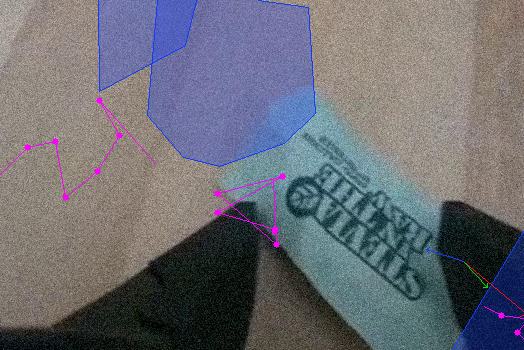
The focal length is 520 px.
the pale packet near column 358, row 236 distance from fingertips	1.6 centimeters
